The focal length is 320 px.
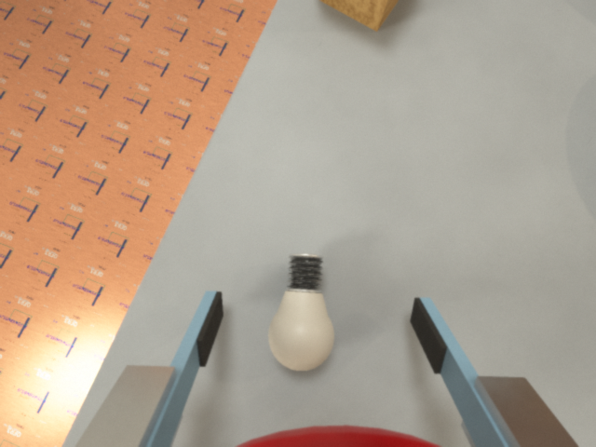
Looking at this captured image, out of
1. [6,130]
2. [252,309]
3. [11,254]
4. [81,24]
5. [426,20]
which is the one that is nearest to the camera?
[252,309]

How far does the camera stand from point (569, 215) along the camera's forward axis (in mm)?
173

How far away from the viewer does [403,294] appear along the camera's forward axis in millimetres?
162

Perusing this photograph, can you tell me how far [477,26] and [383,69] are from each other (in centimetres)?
6.8

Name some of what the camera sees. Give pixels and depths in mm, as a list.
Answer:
- bulb [302,318]: 132 mm

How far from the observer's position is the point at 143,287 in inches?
6.26

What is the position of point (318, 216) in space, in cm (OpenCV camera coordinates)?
(1.1, -0.4, 16.9)

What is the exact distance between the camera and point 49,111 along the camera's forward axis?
113.0 centimetres

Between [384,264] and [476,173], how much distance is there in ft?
0.244

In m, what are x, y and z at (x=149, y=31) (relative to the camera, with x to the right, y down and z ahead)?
(-0.564, -0.731, 1.211)

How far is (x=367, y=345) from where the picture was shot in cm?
15.6

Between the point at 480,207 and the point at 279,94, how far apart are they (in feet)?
0.419

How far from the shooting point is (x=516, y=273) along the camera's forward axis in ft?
0.543

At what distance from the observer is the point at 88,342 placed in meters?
0.973

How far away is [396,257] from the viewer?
0.543 ft

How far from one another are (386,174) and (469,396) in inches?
4.36

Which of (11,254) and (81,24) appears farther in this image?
(81,24)

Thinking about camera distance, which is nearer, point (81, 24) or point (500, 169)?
point (500, 169)
